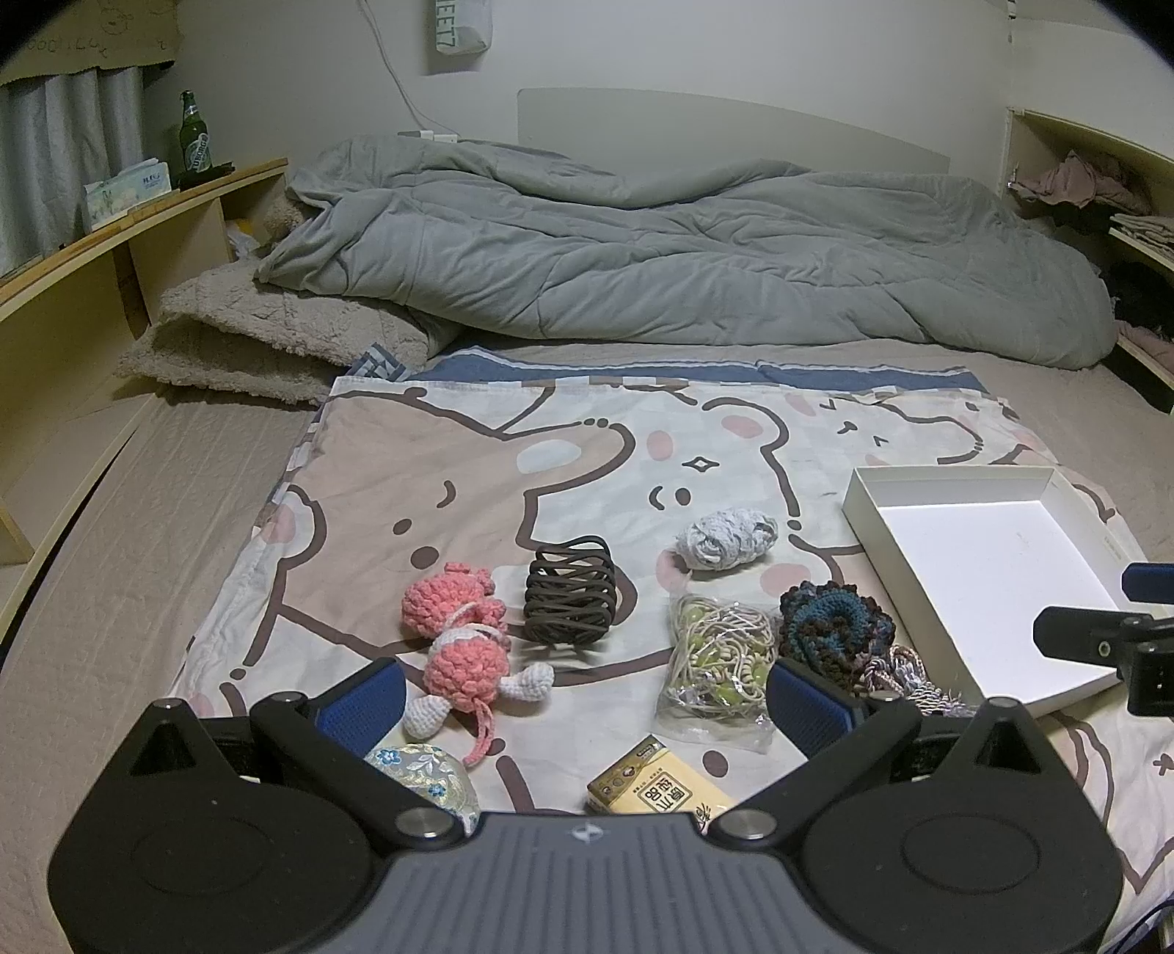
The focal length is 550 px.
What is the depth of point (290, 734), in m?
0.077
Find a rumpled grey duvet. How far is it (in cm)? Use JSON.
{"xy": [661, 250], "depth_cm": 80.9}
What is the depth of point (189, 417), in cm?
61.1
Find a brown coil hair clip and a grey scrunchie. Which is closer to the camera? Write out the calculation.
Brown coil hair clip: pixel (571, 600), depth ≈ 37.1 cm
Grey scrunchie: pixel (727, 540), depth ≈ 41.7 cm
Comparison: 37.1 < 41.7
Closer to the camera: brown coil hair clip
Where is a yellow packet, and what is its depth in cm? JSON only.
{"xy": [657, 789], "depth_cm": 27.9}
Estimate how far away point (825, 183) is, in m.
0.938
